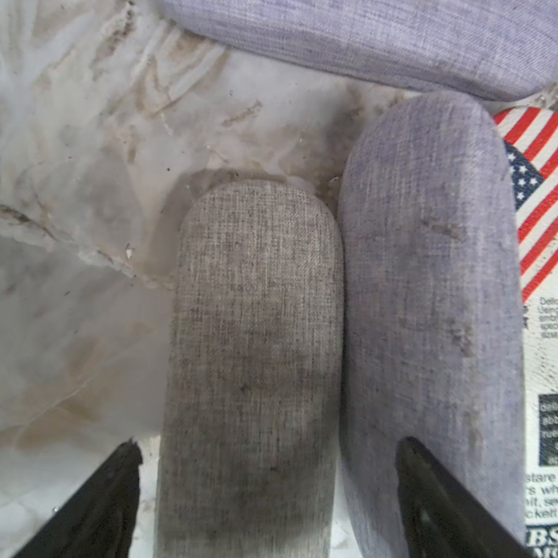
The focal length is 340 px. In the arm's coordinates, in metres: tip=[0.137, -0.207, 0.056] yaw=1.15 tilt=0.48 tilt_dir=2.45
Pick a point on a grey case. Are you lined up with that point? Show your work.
Grey case: pixel (253, 342)
Going straight down, the gripper lands at: (262, 442)
Error right in the picture ≈ -0.002 m
Error up in the picture ≈ 0.026 m
Picture right, in the arm's axes = (cos(yaw), sin(yaw)) = (cos(1.15), sin(1.15)) = (0.408, 0.913)
Picture up, in the arm's axes = (-sin(yaw), cos(yaw)) = (-0.913, 0.408)
Move = error right × picture right + error up × picture up = -0.002 × (0.408, 0.913) + 0.026 × (-0.913, 0.408) = (-0.025, 0.009) m
Goal = tip + move = (0.137, -0.207) + (-0.025, 0.009) = (0.112, -0.198) m
Length of the move = √((-0.025)² + 0.009²) = 0.027 m
Lined up (within 0.02 m)? 0.027 ≥ 0.02, so no
